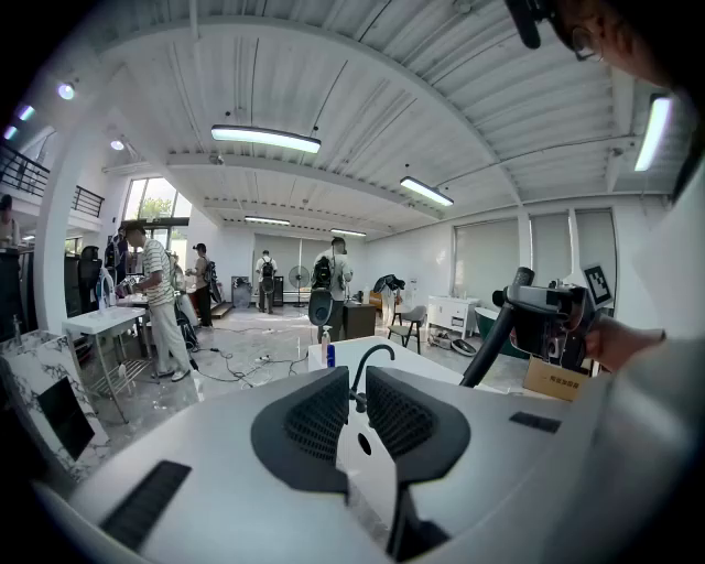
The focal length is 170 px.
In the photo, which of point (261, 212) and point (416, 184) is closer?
point (416, 184)

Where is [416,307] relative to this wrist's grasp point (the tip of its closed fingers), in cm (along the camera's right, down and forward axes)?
(98.1, 35.3, 251.5)

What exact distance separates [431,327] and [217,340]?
467.9 centimetres

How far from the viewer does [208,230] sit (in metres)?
4.446

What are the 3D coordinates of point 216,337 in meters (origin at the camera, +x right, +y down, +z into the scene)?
(-2.564, 0.999, 2.436)

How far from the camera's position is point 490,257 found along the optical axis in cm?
321.2

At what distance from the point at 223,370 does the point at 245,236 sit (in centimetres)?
490.7

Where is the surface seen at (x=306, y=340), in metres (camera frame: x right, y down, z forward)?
(-0.922, 1.072, 2.920)

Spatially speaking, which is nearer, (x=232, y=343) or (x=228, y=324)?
(x=232, y=343)

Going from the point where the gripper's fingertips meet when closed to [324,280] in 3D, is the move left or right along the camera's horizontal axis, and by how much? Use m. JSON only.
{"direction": "left", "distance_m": 0.418}

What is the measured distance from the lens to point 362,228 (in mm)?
5603

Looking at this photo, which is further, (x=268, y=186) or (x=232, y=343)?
(x=268, y=186)

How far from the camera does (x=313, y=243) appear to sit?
19.268 ft

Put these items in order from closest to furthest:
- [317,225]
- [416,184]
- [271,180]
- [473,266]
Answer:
1. [416,184]
2. [271,180]
3. [473,266]
4. [317,225]

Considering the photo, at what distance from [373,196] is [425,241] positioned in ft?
8.036

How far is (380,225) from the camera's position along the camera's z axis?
5.586m

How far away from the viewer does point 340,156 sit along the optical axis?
7.296 ft

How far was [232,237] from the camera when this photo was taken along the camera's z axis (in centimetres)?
486.2

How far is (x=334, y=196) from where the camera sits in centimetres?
367.4

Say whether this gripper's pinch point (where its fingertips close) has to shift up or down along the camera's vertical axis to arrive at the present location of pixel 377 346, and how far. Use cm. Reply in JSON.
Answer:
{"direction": "down", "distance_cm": 26.7}

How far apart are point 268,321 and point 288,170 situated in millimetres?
3404

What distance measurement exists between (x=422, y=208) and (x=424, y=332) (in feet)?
9.858

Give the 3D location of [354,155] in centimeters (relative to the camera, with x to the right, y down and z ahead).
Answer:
(-3.8, -195.8, 218.9)

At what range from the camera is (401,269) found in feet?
18.555

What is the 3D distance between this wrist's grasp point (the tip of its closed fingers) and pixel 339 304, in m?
2.181

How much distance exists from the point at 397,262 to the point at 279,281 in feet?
13.946

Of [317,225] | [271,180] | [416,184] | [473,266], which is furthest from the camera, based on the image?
[317,225]
